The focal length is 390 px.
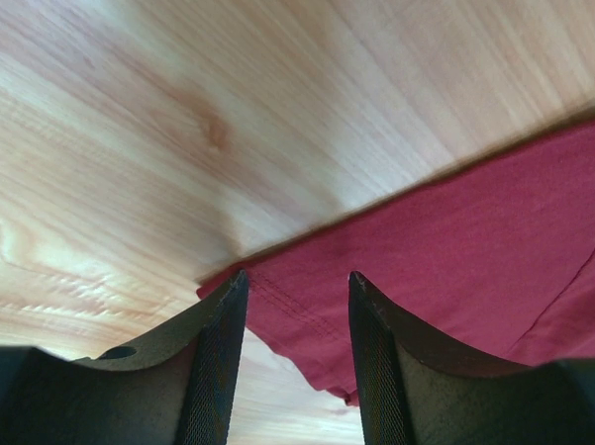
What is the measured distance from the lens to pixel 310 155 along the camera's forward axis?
0.115 metres

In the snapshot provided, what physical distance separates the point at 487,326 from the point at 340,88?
7.03 inches

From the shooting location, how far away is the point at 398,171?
0.409ft

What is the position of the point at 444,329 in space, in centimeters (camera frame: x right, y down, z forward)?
(8.0, 5.9, 20.9)

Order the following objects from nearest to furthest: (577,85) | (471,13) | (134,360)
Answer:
(134,360)
(471,13)
(577,85)

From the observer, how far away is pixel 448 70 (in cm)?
10.2

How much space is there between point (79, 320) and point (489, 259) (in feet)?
0.576

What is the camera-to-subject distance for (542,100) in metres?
0.114

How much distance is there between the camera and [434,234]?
0.494ft

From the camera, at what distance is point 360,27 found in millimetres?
90

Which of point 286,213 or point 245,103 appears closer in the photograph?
point 245,103

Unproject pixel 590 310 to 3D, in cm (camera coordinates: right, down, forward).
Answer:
(16.9, 5.1, 21.8)

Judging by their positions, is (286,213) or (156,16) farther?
(286,213)

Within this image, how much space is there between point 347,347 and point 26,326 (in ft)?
0.489

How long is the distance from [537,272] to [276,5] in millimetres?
171

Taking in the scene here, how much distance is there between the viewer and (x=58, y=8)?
78mm

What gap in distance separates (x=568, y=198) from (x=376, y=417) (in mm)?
115

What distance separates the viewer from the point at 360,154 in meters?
0.117

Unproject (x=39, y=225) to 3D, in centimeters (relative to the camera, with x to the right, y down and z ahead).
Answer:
(-7.8, 0.1, 11.6)

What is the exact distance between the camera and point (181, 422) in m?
0.066

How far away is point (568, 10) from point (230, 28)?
8.3 cm

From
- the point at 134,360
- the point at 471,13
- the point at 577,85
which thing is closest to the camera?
the point at 134,360

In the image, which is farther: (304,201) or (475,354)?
(304,201)
